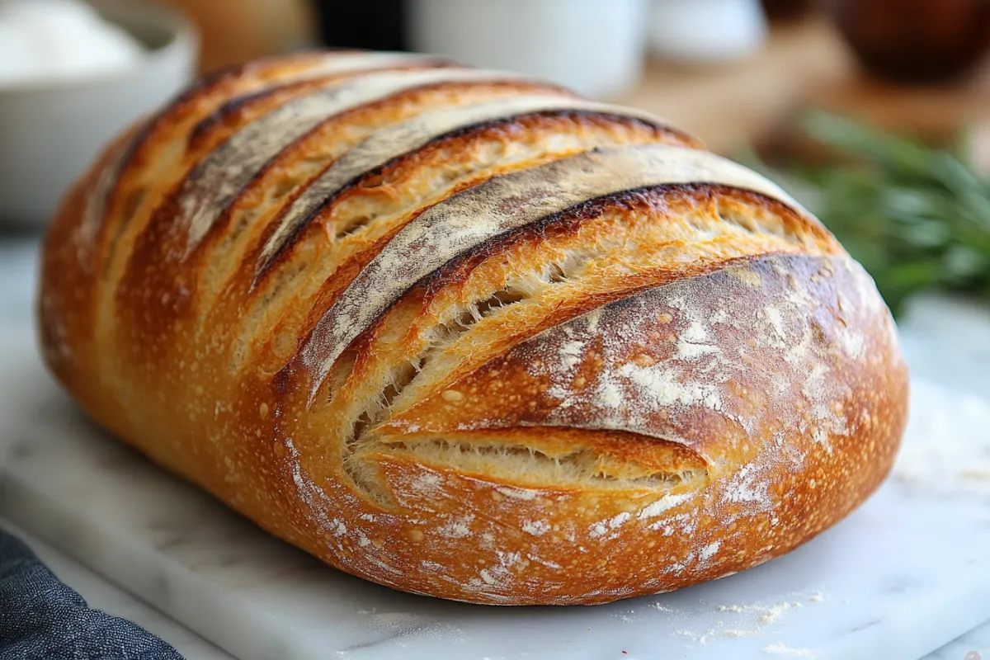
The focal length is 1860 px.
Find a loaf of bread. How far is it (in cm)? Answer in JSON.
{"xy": [473, 332], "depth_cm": 45.6}
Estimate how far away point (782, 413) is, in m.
0.456
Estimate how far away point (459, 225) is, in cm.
46.8
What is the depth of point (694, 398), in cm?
44.7
